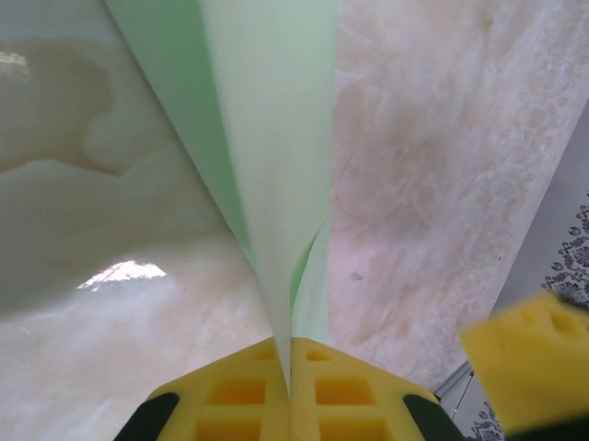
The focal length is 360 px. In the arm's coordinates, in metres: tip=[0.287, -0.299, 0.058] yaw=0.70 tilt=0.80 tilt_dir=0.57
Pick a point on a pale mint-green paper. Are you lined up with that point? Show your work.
Pale mint-green paper: pixel (237, 71)
Going straight down, the gripper lands at: (199, 280)
Gap right in the picture ≈ 0.022 m
Gap up in the picture ≈ 0.062 m
Picture right, in the arm's axes = (cos(yaw), sin(yaw)) = (cos(0.70), sin(0.70)) = (0.765, 0.644)
Picture up, in the arm's axes = (-sin(yaw), cos(yaw)) = (-0.644, 0.765)
Move = gap right · picture right + gap up · picture up = 0.022 · (0.765, 0.644) + 0.062 · (-0.644, 0.765) = (-0.023, 0.062) m
Target = tip + move = (0.287, -0.299) + (-0.023, 0.062) = (0.264, -0.237) m
Distance to move = √((-0.023)² + 0.062²) = 0.066 m
Lined up (within 0.02 m)? 0.066 ≥ 0.02, so no
